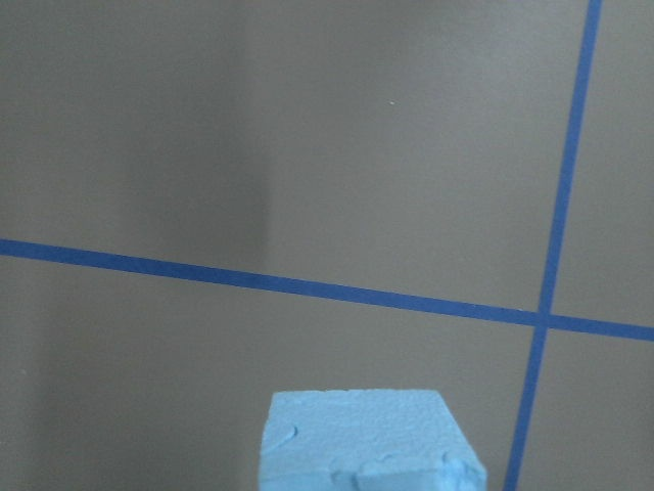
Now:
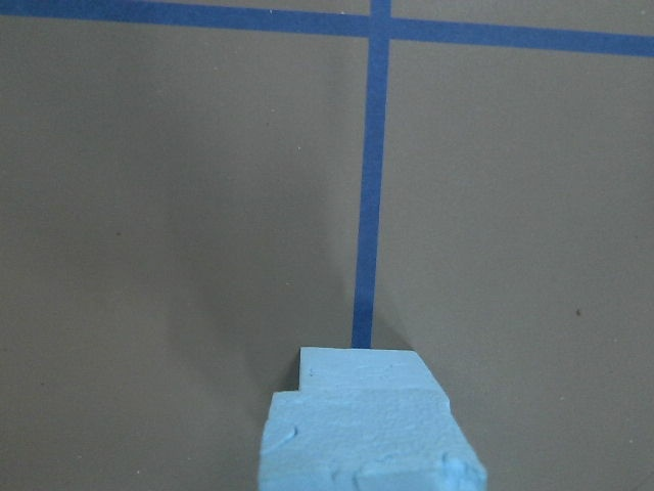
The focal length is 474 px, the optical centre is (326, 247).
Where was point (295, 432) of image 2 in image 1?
moved
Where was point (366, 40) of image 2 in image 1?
[532, 328]
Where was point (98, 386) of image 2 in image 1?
out of view
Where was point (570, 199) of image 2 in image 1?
[651, 439]
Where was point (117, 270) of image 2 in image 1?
hidden
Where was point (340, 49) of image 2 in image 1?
[515, 333]
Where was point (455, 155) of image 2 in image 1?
[580, 407]
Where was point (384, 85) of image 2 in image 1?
[540, 358]
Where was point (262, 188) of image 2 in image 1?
hidden
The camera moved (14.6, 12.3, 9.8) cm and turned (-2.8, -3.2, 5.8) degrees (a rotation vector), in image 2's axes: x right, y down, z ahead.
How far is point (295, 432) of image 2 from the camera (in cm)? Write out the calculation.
Match in image 1: it moved, so can't triangulate
Depth by eye ~ 13.7 cm
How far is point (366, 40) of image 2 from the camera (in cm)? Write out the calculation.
Match in image 1: (532, 328)
Lens distortion: small
Without the rotation = (532, 328) rotated by (2.8, 3.2, -5.8) degrees = (569, 283)
Shift in y = 283 - 40 = 243 px
Pixels from centre = 283 - 247 = 36 px
Depth = (focal length * move down - pixels from centre * move ahead) / shift = (474 * 12.3 - 36 * 9.8) / 243 = (5830.2 - 352.8) / 243 = 5477.4 / 243 = 22.5 cm
